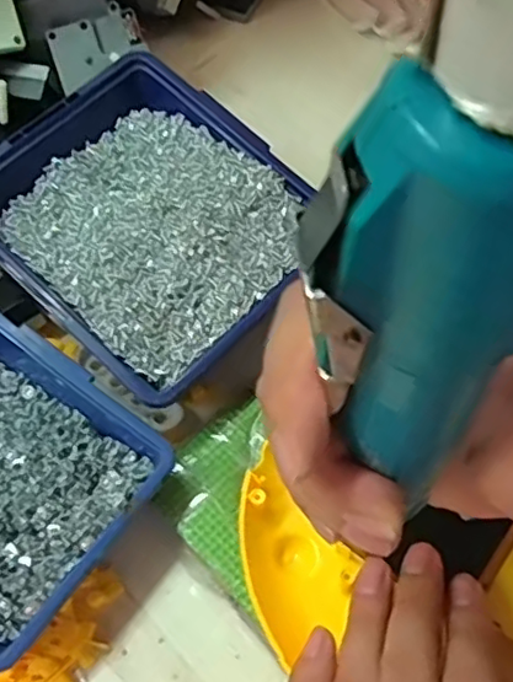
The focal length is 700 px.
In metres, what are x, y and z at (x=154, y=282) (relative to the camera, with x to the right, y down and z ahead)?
(-0.051, -0.029, 0.347)

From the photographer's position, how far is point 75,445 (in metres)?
0.337

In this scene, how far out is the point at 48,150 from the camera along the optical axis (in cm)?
38.2

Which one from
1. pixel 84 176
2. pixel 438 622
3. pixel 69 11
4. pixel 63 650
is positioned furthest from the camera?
pixel 69 11

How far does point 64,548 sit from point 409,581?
153 millimetres

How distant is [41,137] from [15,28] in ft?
0.254

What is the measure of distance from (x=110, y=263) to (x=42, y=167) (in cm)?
7.8

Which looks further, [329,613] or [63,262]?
[63,262]

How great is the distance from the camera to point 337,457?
0.183 m

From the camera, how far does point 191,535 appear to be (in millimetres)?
326

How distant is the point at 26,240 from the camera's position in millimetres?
366

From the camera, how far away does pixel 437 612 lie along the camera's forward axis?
259mm

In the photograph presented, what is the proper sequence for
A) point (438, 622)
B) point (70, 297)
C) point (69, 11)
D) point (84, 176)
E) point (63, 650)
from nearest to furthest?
1. point (438, 622)
2. point (63, 650)
3. point (70, 297)
4. point (84, 176)
5. point (69, 11)

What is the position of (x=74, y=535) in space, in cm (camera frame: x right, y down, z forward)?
(-8.4, 8.9, 31.7)

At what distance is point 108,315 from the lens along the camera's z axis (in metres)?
0.336

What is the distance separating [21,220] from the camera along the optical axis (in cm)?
37.3

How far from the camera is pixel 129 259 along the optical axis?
0.351 meters

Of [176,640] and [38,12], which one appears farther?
[38,12]

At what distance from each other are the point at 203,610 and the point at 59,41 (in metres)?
0.331

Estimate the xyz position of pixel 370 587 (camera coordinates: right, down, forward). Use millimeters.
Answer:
(46, 99, 279)

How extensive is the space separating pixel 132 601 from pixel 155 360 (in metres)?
0.115

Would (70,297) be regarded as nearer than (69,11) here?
Yes

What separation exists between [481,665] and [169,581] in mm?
149
